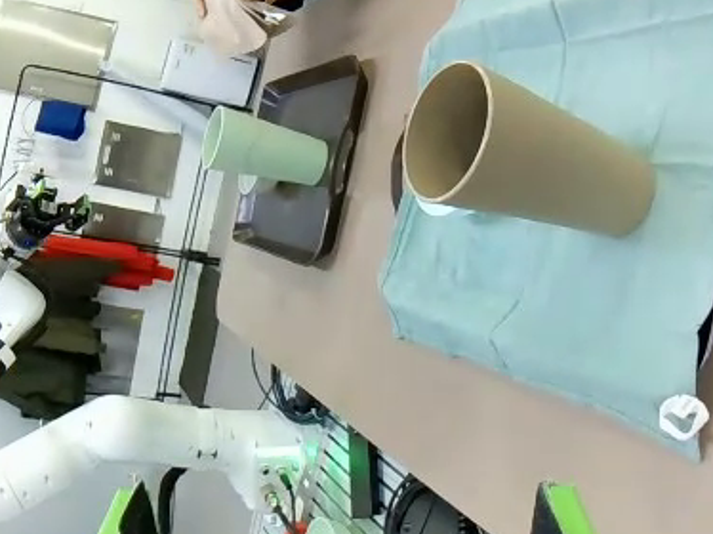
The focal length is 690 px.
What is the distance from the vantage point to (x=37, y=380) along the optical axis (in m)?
3.85

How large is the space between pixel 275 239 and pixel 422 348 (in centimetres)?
44.5

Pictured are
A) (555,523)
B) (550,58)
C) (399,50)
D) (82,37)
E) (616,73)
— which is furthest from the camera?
(82,37)

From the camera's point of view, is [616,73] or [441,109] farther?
[616,73]

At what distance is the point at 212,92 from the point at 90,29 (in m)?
0.88

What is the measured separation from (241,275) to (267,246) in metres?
0.17

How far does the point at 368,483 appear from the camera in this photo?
969mm

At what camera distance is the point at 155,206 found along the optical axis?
4212mm

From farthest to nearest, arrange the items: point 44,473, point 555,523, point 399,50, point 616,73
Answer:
point 44,473 > point 399,50 > point 616,73 > point 555,523

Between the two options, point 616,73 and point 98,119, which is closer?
point 616,73

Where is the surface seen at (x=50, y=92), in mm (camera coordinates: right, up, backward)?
(-1850, 1081, -3846)

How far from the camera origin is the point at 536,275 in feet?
1.75

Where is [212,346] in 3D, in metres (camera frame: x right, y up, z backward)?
(-0.913, -0.499, -4.308)

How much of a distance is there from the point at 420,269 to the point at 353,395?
0.19 meters

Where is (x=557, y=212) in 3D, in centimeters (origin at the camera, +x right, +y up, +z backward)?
(12.4, 3.4, -41.5)

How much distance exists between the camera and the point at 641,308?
1.403 ft

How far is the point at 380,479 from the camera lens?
0.96m

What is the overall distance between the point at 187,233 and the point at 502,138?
4.11 meters

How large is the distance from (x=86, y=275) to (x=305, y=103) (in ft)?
10.70

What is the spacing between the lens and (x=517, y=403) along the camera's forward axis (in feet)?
1.78

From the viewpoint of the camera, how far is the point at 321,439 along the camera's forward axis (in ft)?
3.69

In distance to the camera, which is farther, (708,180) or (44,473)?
(44,473)

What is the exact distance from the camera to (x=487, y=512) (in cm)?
54.8
